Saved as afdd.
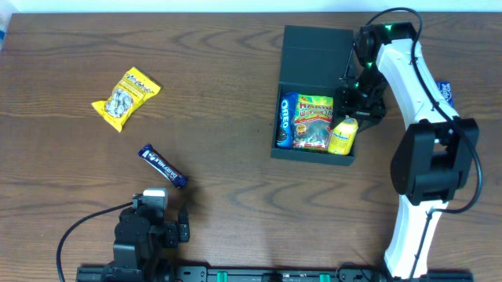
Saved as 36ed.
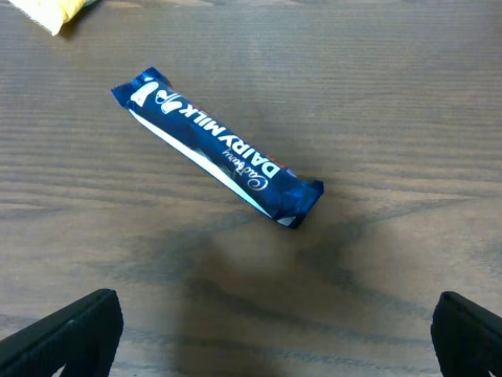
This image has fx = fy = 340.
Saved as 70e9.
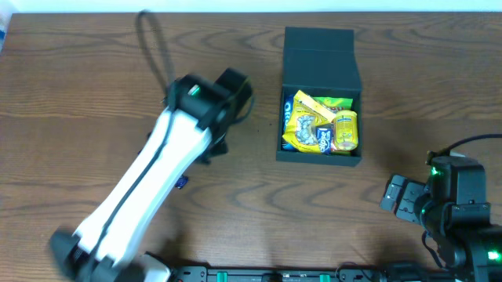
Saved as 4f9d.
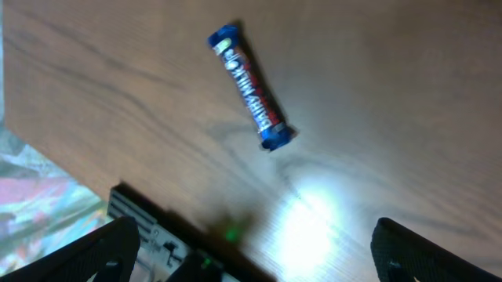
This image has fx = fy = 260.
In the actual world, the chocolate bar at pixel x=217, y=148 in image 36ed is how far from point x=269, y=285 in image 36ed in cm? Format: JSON {"value_cm": 8.4}
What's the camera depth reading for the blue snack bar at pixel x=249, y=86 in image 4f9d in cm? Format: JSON {"value_cm": 27.6}
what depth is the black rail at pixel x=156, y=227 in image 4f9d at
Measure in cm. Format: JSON {"value_cm": 38.6}
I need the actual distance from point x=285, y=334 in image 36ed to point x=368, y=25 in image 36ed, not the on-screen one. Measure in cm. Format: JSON {"value_cm": 24.0}
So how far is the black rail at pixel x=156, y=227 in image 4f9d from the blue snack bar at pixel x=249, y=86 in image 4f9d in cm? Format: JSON {"value_cm": 26.2}
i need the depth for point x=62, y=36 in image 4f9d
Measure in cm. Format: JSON {"value_cm": 41.2}
